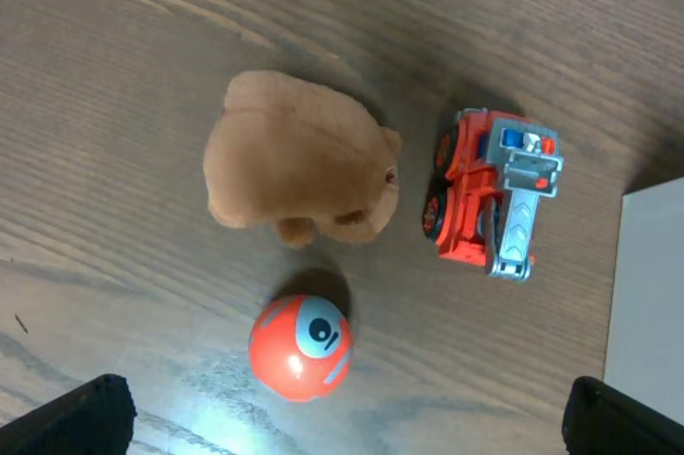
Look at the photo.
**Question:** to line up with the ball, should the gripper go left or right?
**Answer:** left

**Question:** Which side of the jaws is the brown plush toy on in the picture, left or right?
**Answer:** left

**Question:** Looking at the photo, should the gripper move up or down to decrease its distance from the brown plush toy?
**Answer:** up

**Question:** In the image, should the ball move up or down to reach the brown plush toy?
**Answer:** up

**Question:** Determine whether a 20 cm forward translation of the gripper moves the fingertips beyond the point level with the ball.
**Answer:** yes

